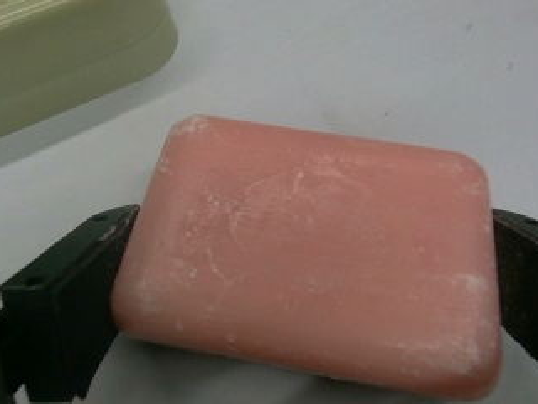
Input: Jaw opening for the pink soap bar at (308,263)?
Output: Around 4.7 cm, I'd say.
